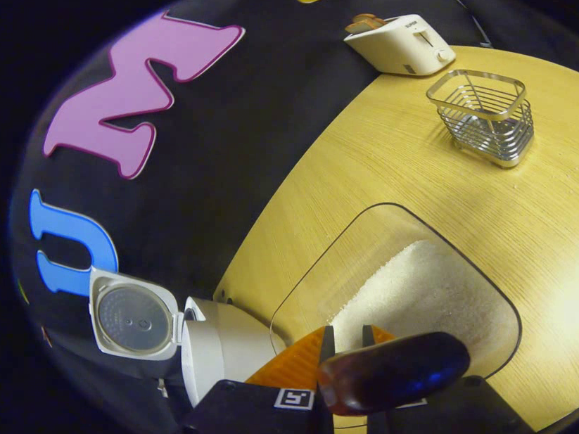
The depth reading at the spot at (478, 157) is 0.21 meters.
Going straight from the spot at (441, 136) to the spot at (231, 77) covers 0.38 meters.
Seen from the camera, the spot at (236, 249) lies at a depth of 0.64 meters.
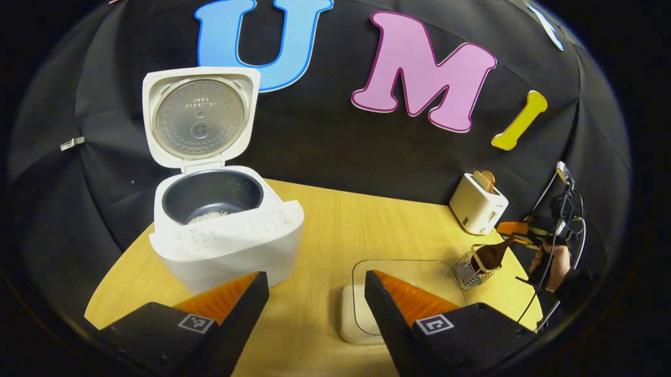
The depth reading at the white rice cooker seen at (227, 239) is 0.22 meters.
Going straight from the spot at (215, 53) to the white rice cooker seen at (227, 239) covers 0.47 meters.
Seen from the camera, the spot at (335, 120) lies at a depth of 0.50 meters.
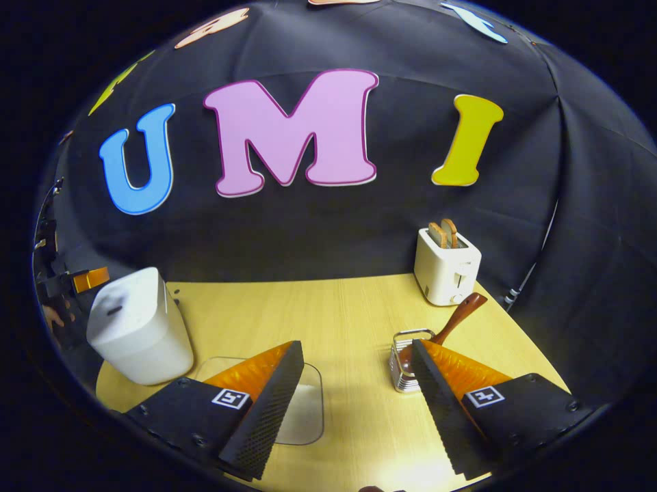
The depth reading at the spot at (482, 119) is 0.36 meters.
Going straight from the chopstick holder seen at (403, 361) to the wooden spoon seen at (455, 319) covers 0.11 meters.
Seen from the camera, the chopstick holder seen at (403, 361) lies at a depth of 0.29 meters.
